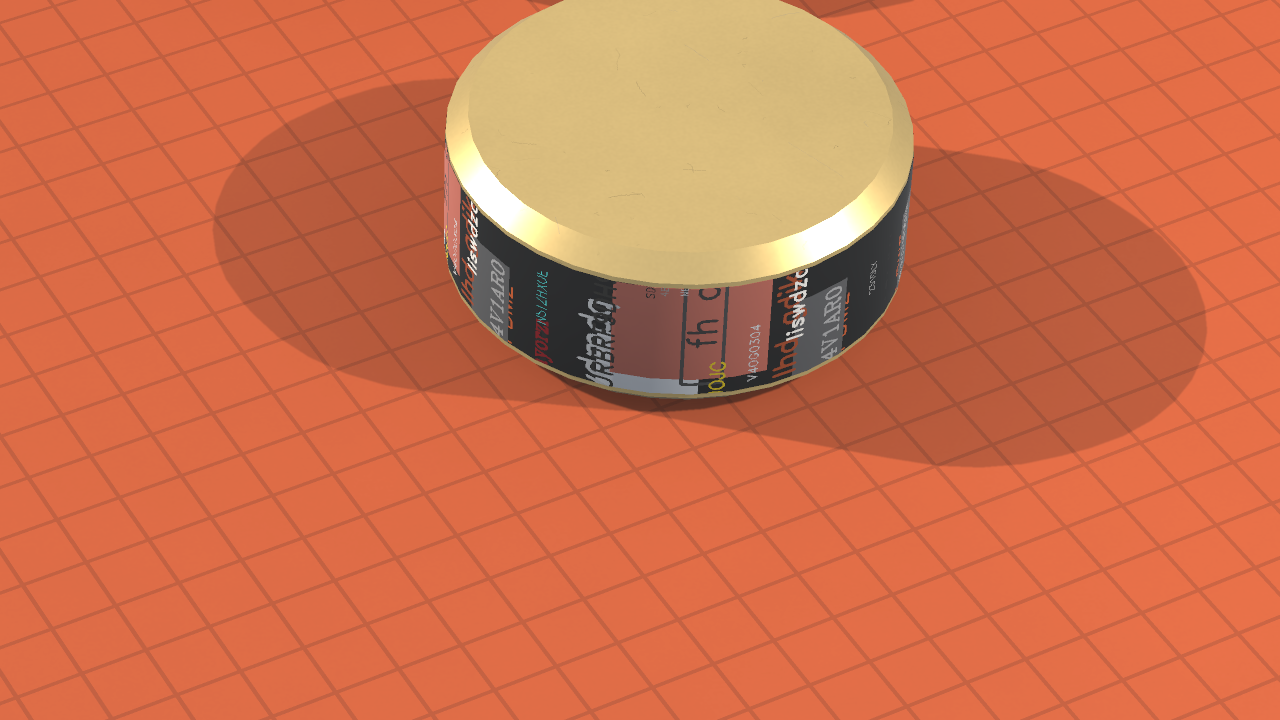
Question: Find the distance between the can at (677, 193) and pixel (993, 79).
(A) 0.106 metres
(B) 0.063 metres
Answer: A

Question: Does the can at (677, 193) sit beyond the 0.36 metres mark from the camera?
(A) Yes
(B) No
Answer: A

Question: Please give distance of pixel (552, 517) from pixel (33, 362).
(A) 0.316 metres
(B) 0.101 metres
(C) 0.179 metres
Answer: B

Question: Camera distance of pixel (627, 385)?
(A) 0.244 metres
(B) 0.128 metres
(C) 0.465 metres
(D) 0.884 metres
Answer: D

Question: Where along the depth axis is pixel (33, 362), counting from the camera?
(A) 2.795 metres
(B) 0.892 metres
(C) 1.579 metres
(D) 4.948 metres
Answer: B

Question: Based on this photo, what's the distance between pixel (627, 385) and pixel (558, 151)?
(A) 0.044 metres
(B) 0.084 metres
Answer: A

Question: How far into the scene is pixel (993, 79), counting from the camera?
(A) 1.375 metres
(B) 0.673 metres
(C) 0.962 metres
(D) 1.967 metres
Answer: C

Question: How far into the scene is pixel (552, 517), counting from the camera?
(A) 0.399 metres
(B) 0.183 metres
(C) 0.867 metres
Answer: C

